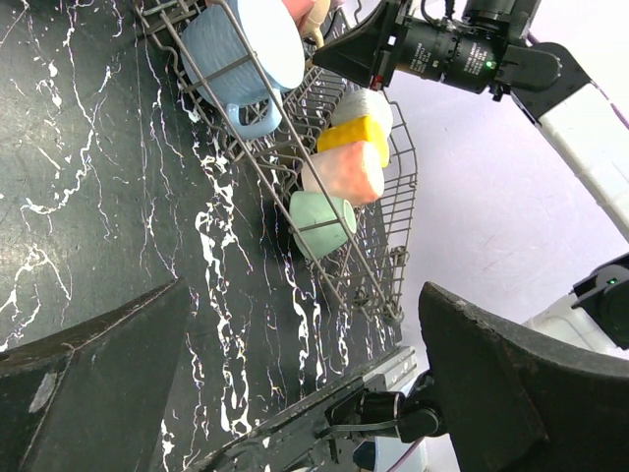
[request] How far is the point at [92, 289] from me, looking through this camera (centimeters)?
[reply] Looks like 26.6 centimeters.
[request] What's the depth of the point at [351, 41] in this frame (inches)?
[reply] Its depth is about 17.3 inches.
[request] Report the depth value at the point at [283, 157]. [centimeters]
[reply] About 51.6 centimeters from the camera.
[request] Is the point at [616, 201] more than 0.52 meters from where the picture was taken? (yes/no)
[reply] No
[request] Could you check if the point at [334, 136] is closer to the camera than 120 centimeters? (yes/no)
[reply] Yes
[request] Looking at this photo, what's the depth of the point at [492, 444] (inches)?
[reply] The depth is 3.5 inches.
